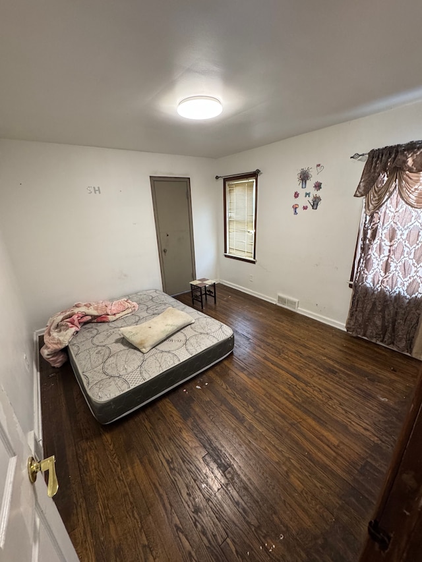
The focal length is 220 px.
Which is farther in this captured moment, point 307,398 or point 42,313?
point 42,313

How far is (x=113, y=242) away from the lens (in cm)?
339

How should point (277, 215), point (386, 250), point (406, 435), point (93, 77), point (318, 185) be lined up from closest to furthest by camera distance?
point (406, 435) → point (93, 77) → point (386, 250) → point (318, 185) → point (277, 215)

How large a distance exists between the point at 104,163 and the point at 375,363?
413cm

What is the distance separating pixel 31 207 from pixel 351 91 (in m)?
3.46

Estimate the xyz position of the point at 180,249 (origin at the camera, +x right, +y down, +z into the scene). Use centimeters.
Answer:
(-56, -59, 415)

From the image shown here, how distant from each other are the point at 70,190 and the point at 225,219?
2544 mm

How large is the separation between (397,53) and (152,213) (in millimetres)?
3136

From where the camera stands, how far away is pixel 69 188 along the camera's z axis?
9.55 feet

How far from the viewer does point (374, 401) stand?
6.20 ft

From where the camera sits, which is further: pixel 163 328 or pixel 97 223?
pixel 97 223

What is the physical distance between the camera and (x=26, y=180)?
2.63 meters

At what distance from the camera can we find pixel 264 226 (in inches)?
143

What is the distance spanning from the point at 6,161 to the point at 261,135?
2986 mm

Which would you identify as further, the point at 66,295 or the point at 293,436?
the point at 66,295

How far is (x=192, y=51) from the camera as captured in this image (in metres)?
1.24

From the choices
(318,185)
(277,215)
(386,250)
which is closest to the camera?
(386,250)

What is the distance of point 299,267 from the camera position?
3.29 metres

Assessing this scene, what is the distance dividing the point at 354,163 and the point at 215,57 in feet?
6.36

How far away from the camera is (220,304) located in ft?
12.6

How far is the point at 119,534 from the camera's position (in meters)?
1.17

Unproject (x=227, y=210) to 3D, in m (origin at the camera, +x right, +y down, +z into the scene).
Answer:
(0.31, -1.35, 4.26)

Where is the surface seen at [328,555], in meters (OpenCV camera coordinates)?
(0.57, 1.34, 1.09)
